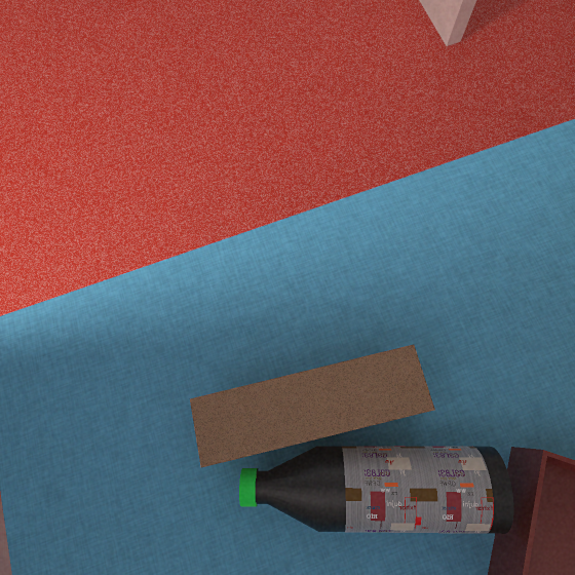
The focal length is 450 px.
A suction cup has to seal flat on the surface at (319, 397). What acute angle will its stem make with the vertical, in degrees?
0
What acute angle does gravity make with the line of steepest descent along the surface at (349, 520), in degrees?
51
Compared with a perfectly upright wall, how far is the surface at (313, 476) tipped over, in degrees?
59
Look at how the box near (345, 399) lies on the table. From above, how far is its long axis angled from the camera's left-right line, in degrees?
13
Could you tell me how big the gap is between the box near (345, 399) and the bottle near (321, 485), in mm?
6
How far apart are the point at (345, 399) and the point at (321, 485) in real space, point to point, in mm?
68
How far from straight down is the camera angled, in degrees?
17
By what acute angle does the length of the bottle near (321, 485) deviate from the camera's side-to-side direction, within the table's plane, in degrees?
0
